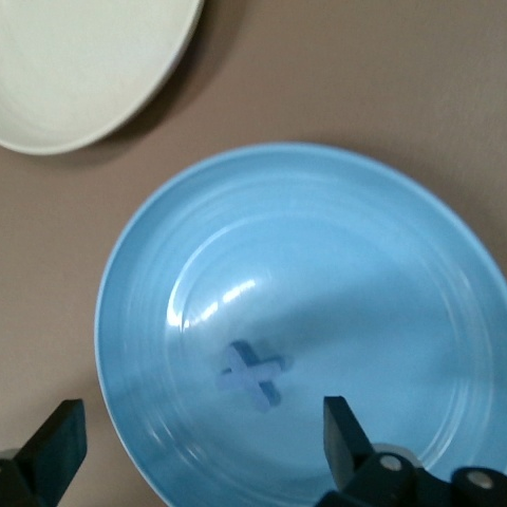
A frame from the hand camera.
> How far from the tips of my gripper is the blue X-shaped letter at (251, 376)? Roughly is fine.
Approximately 5 centimeters.
